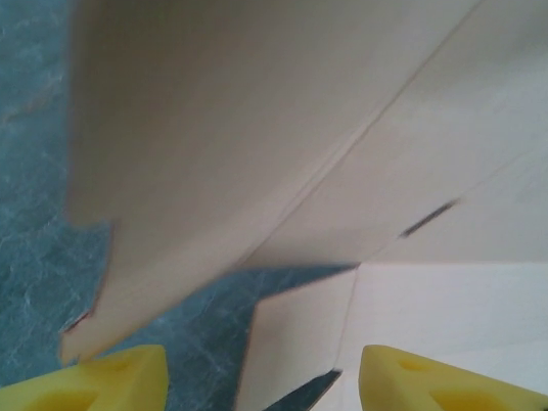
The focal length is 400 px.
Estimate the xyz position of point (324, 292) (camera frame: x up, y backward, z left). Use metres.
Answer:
(-0.026, -0.118, -0.015)

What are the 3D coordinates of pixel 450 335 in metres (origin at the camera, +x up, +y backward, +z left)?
(-0.052, -0.160, -0.070)

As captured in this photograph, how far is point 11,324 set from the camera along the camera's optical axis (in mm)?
162

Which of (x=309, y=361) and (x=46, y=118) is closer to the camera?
(x=309, y=361)

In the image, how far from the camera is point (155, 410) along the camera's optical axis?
0.084 m

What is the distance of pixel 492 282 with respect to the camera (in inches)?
6.38

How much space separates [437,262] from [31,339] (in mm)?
165

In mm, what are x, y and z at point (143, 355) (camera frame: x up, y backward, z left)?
(-31, -81, 27)

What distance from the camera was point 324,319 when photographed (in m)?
0.122

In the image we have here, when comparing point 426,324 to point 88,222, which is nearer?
point 426,324

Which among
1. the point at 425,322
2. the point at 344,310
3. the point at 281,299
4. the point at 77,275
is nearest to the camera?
the point at 281,299

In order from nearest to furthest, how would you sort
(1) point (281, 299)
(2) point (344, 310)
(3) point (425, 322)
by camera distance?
(1) point (281, 299) < (2) point (344, 310) < (3) point (425, 322)

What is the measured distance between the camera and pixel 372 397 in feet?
0.278

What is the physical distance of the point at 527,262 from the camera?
0.552ft

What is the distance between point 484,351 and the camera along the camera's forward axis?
0.174 metres

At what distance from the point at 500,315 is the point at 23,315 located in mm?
203

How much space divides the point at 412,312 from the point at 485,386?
0.251 feet

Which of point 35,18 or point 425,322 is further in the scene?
point 35,18

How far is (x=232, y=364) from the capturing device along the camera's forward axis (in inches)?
7.36

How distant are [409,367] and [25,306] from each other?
0.160m

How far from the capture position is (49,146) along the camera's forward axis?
0.637 feet

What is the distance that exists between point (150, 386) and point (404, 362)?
5.2 cm

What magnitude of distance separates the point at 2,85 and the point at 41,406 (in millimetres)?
189
